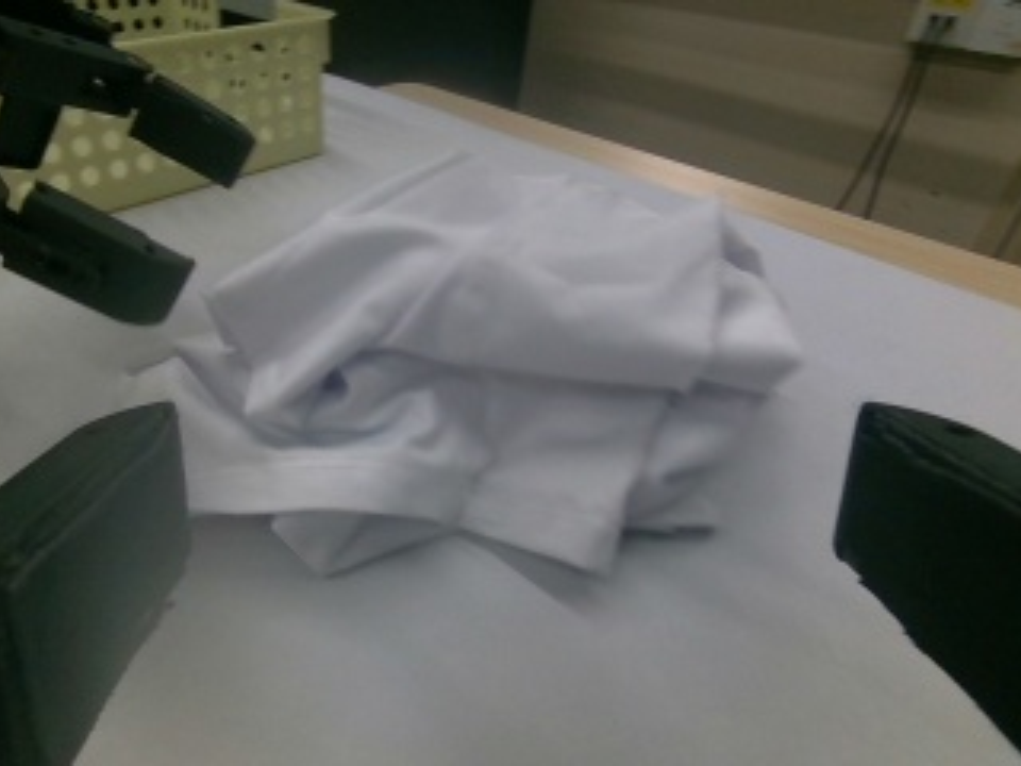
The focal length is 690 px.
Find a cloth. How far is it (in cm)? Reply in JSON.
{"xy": [521, 320], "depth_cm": 18.3}
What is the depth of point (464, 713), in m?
0.160
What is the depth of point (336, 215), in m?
0.196
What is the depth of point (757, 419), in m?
0.245
